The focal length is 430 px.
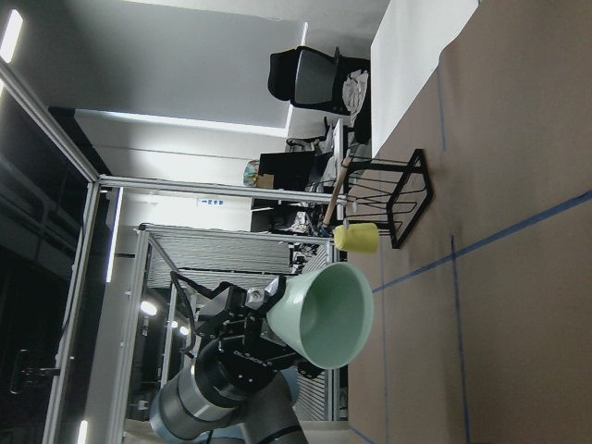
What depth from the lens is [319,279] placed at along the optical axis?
482 mm

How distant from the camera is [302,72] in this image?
3311 mm

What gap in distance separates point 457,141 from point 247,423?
58.6cm

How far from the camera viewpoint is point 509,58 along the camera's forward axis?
2.051 feet

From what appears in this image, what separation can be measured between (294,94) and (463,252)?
2.953 metres

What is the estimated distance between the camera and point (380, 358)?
1.124 metres

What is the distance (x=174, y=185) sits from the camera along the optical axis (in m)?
1.554

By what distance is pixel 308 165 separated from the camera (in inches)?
98.84

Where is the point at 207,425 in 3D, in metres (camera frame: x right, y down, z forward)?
(-0.118, 0.271, 0.566)

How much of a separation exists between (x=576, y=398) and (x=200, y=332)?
0.421 m

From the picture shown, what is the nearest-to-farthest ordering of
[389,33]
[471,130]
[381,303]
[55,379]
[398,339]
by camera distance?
1. [471,130]
2. [398,339]
3. [381,303]
4. [55,379]
5. [389,33]

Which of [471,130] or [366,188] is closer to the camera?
[471,130]

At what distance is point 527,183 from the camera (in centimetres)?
56.3

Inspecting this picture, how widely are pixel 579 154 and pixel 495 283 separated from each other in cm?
22.3

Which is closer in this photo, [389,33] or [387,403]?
[387,403]

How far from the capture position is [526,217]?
560 millimetres

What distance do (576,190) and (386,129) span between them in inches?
43.57

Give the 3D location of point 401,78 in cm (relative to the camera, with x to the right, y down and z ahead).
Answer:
(34.7, -47.2, 141.7)

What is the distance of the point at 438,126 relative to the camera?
85.2cm

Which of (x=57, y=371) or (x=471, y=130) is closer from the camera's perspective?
(x=471, y=130)

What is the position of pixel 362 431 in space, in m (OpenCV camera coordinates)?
(0.189, 0.615, 1.245)

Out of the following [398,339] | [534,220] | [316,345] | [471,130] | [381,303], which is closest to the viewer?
[316,345]

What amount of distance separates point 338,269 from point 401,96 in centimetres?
110.3
